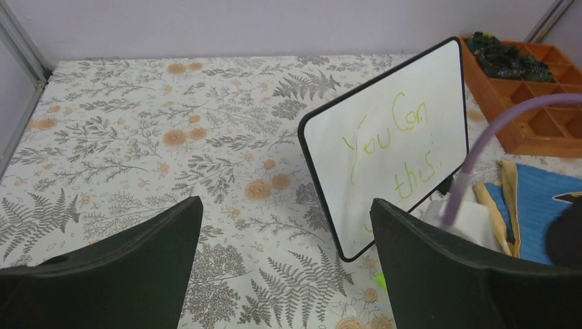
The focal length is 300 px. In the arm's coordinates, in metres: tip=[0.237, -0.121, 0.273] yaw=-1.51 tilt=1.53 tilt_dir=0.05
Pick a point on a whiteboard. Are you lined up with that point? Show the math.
Whiteboard: pixel (382, 138)
Spot straight below the gripper: (274, 316)
Offset right in the image ≈ 0.126 m
Offset up in the image ≈ 0.181 m
Image right, in the arm's axes = (cos(yaw), sin(yaw)) = (cos(-1.51), sin(-1.51)) = (0.061, -0.998)
Image up, in the arm's axes = (-sin(yaw), cos(yaw)) = (0.998, 0.061)
Move = offset right × image right + offset up × image up = 0.126 × (0.061, -0.998) + 0.181 × (0.998, 0.061) = (0.188, -0.115) m
New position = tip + move = (0.237, -0.121) + (0.188, -0.115) = (0.425, -0.236) m
Distance to move = √(0.188² + (-0.115)²) = 0.220 m
Lined up (within 0.02 m)? 0.220 ≥ 0.02, so no
